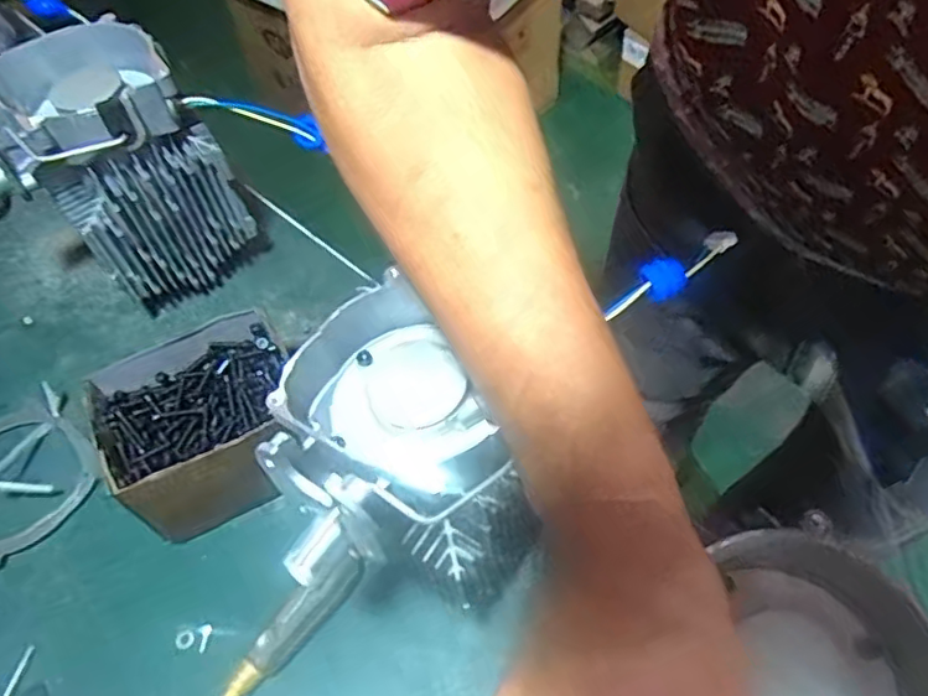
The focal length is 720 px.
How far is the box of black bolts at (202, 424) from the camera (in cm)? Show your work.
Opposite edges: (93, 441), (287, 357)
Actual size ≈ 15.4 cm
Size in the image = √((287 - 93)² + (441 - 357)²) = 211 px
Distance = focal length · actual size / size in the image = 720 · 15.4 / 211 = 52.5 cm
